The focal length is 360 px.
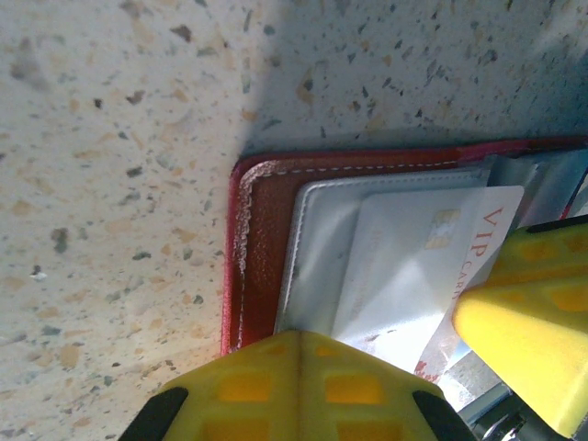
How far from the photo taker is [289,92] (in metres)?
0.063

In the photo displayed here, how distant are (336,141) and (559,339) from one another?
0.075m

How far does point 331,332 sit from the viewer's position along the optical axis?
0.094 m

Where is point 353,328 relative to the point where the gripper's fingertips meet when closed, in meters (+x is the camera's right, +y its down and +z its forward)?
(0.015, -0.005, 0.004)

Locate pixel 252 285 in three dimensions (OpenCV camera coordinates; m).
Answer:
(-0.009, 0.014, 0.077)

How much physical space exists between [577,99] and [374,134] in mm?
95

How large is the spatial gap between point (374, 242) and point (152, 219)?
4.9 cm

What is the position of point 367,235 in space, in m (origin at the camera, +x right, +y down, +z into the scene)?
(0.017, 0.004, 0.083)

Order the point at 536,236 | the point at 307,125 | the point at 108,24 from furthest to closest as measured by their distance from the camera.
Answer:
the point at 536,236
the point at 307,125
the point at 108,24

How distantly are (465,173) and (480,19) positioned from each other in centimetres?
3.5

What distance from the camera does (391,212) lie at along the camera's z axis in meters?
0.083

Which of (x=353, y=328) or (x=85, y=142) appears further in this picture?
(x=353, y=328)

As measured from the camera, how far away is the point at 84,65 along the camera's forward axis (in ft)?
0.148

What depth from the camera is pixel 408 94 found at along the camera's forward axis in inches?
3.07

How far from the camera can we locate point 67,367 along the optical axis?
6.6 centimetres

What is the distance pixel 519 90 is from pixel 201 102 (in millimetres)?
93

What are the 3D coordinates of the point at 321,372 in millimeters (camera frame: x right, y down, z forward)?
(5, 29, 68)

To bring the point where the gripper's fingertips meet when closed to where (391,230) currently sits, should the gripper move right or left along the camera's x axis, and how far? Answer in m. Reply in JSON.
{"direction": "right", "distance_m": 0.022}

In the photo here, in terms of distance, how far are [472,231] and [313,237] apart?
52 millimetres

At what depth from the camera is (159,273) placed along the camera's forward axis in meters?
0.066

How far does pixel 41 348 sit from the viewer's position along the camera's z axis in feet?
0.200

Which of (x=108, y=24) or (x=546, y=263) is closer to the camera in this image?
(x=108, y=24)

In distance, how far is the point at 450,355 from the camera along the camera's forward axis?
0.447ft

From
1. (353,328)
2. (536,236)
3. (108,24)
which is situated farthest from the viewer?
(536,236)

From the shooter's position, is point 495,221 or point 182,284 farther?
point 495,221

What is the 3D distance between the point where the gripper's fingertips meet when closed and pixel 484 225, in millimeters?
63

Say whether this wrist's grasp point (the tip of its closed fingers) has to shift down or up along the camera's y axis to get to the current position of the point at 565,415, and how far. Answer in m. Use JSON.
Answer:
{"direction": "down", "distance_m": 0.017}
